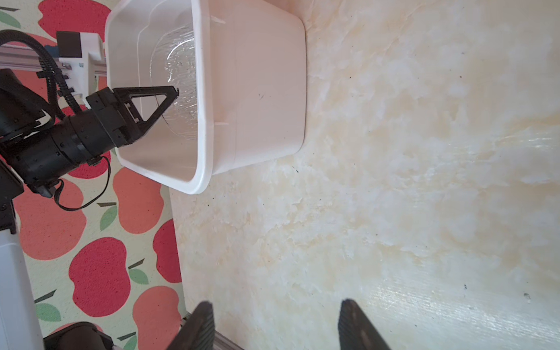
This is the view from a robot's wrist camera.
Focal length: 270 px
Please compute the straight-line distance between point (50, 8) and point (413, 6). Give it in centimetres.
about 65.7 cm
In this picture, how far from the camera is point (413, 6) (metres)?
about 0.269 m
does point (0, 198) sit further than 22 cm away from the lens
yes
